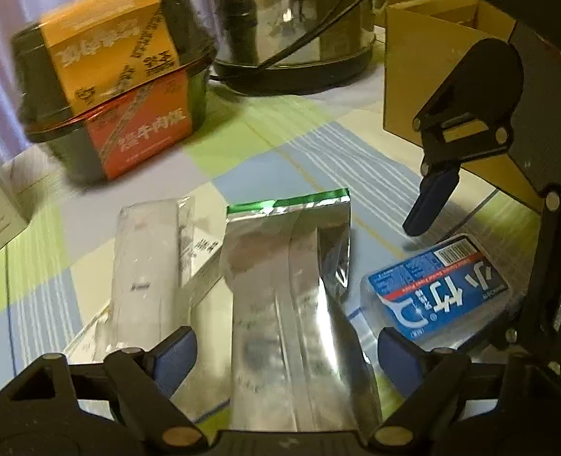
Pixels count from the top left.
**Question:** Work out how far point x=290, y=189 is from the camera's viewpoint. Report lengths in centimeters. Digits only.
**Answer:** 29.5

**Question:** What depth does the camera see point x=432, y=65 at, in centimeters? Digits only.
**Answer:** 25.2

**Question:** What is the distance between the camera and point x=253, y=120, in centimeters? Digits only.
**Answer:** 37.4

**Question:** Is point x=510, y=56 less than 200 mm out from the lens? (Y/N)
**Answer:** Y

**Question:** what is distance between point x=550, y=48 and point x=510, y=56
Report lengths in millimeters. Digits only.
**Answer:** 22

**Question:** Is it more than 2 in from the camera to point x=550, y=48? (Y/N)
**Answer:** Y

